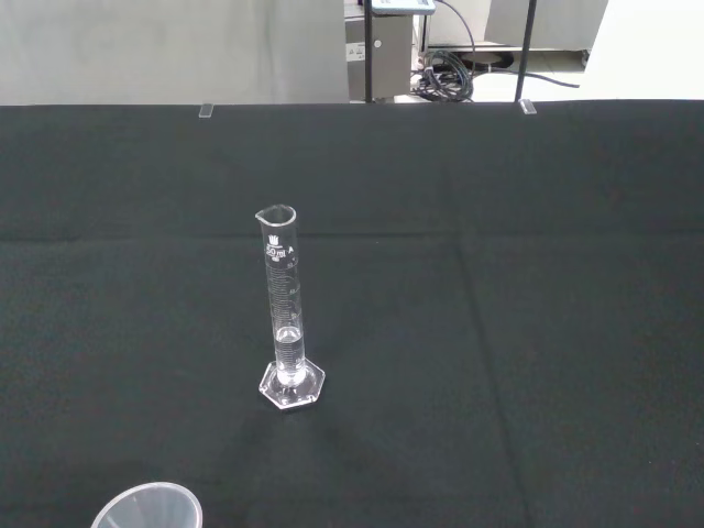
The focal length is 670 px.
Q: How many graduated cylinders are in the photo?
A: There is one graduated cylinder.
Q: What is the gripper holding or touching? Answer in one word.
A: Nothing
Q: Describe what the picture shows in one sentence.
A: A clear measuring cylinder with some liquid in it stands on a black cloth, with a translucent container partly visible at the bottom edge and cables and equipment in the background.
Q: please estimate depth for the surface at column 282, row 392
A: In this image, the depth of the surface at column 282, row 392 is roughly 0.618 m.
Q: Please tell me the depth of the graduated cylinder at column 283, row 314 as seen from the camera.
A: From where the picture was taken, the graduated cylinder at column 283, row 314 is about 0.561 m away.
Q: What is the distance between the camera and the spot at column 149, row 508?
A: From the lens, the spot at column 149, row 508 is about 0.445 m away.
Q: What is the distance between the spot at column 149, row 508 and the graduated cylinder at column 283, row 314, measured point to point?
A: Going straight from the spot at column 149, row 508 to the graduated cylinder at column 283, row 314 covers 0.182 m.
